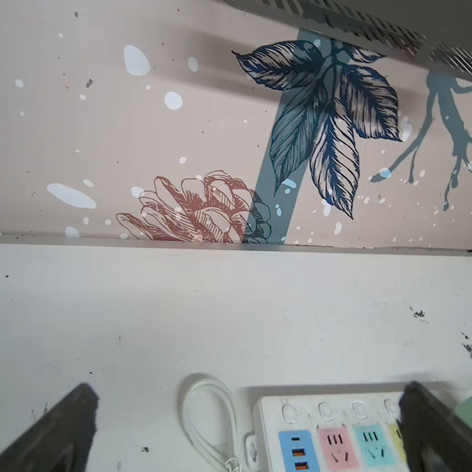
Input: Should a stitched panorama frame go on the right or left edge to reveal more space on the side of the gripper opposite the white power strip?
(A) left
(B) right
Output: A
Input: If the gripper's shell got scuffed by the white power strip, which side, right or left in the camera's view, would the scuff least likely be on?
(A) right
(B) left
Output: B
